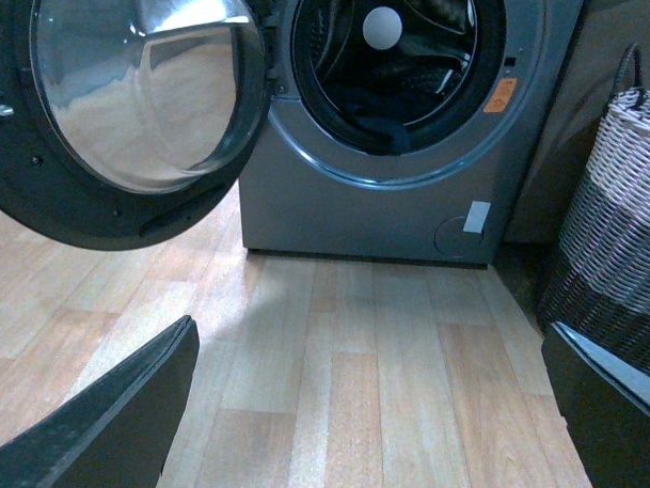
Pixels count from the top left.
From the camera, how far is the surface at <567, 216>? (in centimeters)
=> Looks like 91.3 cm.
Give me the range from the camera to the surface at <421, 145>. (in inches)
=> That's 34.9 in.
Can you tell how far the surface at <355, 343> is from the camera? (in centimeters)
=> The depth is 84.2 cm.
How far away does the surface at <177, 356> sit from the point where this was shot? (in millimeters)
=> The depth is 89 mm.
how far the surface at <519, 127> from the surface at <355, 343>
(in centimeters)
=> Roughly 54.4 cm.
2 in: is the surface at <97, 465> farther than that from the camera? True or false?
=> True.
